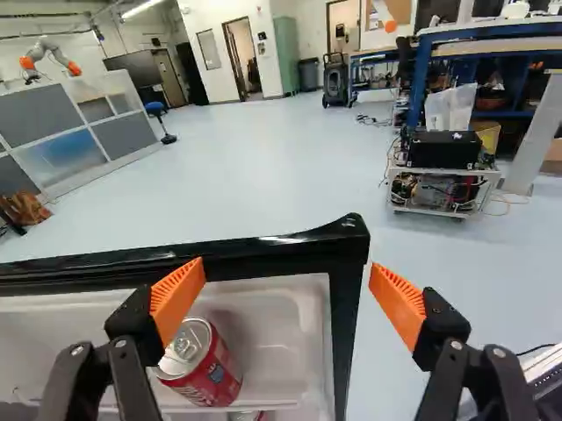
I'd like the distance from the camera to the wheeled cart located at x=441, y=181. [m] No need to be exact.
1.22 metres
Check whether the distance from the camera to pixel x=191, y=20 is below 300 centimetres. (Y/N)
N
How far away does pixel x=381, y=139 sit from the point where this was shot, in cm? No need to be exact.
270 centimetres
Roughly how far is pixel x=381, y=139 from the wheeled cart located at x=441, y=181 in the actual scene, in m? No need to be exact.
1.72 metres
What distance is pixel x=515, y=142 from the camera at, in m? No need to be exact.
1.86 metres
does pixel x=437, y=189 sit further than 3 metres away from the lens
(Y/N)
N
